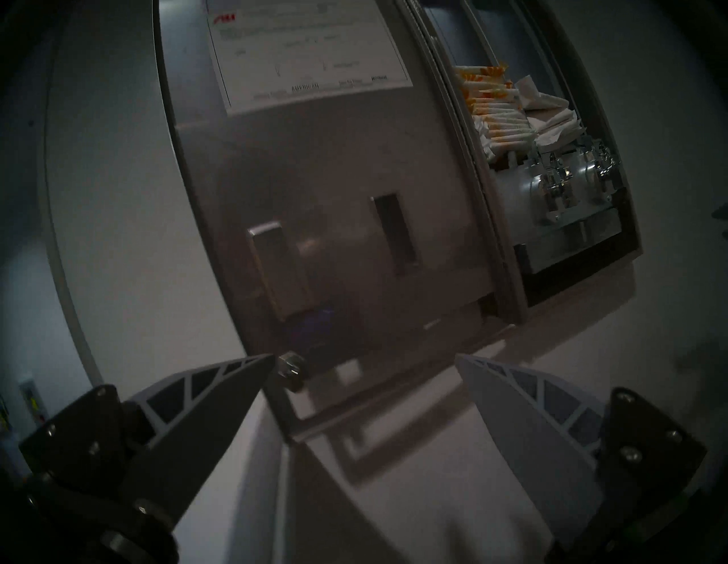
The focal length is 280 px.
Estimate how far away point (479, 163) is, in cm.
30.9
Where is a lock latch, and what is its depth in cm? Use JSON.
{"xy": [291, 370], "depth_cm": 25.7}
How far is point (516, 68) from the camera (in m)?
0.34
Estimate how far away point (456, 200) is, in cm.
31.6
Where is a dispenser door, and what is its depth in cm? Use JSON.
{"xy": [333, 157], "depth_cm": 27.1}
